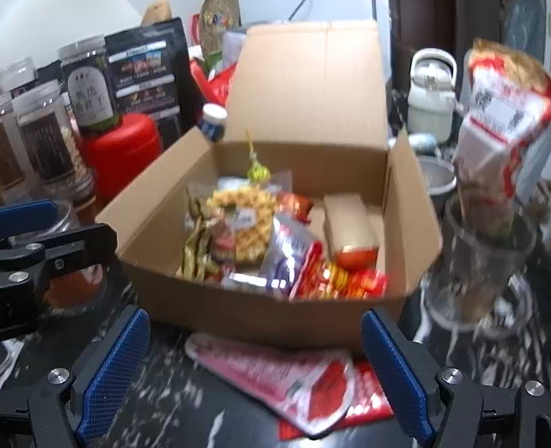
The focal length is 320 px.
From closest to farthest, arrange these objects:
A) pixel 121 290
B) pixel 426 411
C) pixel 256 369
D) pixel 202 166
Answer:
pixel 426 411
pixel 256 369
pixel 121 290
pixel 202 166

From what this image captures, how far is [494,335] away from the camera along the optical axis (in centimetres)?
24.7

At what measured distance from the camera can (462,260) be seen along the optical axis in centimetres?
21.6

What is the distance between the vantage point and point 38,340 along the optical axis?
270 millimetres

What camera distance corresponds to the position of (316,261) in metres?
0.303

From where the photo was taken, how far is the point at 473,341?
9.74 inches

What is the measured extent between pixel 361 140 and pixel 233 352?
289 millimetres

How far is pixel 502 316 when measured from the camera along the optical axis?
0.859 feet

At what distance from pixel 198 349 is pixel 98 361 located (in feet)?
0.685

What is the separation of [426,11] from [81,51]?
385.7cm

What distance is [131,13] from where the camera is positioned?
1.696 feet

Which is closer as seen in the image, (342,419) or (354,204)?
(342,419)

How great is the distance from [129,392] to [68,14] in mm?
578

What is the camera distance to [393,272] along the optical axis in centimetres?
27.3

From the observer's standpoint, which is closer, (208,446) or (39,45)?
(208,446)

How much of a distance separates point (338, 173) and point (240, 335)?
24.6cm

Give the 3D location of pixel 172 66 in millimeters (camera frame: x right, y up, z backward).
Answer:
(-145, 226, -401)

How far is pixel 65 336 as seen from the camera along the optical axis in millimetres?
279

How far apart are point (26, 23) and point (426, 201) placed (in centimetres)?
58.3

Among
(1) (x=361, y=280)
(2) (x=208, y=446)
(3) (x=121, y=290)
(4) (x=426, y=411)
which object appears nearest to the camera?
(4) (x=426, y=411)

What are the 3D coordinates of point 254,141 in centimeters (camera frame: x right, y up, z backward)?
(-2.7, 10.9, -41.3)

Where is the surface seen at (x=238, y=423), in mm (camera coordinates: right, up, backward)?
(-26, -156, -214)

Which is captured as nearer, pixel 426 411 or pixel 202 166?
pixel 426 411
